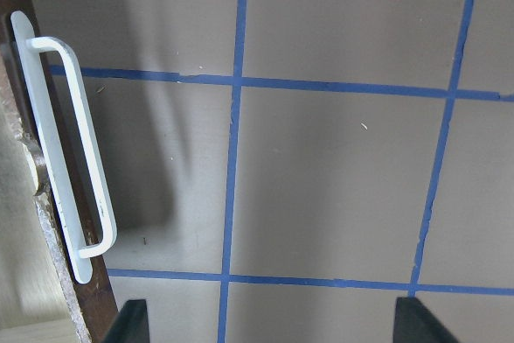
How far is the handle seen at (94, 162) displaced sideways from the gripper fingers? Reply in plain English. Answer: The horizontal offset in the image from the tool tip to the handle seen at (94, 162) is 12.5 cm left.
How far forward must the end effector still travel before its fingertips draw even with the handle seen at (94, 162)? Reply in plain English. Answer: The forward distance from the fingertips along the approach axis to the handle seen at (94, 162) is 15.6 cm.
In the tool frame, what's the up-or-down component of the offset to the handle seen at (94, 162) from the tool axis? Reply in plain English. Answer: The vertical component of the handle seen at (94, 162)'s offset from the gripper axis, in the wrist image, is 4.2 cm up.
